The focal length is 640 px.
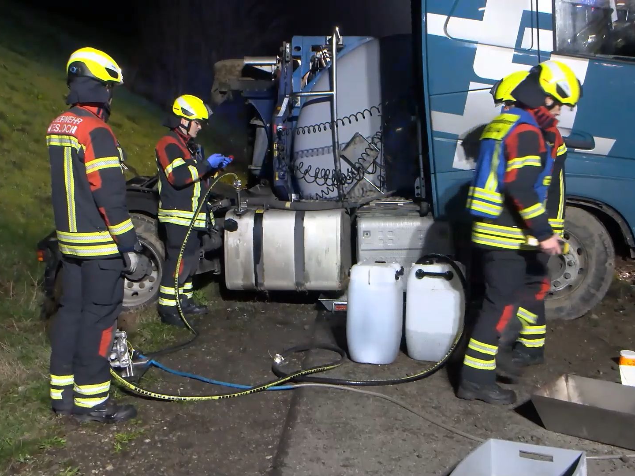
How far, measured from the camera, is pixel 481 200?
367cm

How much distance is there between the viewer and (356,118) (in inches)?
214

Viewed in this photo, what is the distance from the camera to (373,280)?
4261 millimetres

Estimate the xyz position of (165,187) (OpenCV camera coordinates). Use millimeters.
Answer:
(-1218, -404, 5047)

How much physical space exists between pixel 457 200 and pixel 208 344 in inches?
86.5

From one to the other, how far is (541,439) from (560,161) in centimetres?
161

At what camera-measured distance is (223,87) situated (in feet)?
22.8

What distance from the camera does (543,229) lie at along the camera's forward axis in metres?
3.52

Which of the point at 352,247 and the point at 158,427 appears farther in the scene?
the point at 352,247

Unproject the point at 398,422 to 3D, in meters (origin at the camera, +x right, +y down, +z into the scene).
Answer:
(0.46, 1.05, 3.62)

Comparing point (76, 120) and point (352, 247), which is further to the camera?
point (352, 247)

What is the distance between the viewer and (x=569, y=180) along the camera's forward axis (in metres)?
4.73

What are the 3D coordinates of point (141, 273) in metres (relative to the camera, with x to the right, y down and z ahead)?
(-1.48, 0.29, 5.30)

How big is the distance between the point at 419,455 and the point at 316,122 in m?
3.16

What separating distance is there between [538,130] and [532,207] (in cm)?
43

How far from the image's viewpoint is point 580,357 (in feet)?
15.0

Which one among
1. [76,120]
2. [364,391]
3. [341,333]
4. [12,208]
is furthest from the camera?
[12,208]

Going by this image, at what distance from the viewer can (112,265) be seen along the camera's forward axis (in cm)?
344

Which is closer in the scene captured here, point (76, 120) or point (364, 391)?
point (76, 120)

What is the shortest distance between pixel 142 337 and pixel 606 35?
4073 mm

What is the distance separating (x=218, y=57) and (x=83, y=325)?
10.2 metres

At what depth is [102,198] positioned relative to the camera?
3.30m

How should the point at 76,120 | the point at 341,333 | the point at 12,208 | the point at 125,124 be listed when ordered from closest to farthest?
the point at 76,120 → the point at 341,333 → the point at 12,208 → the point at 125,124
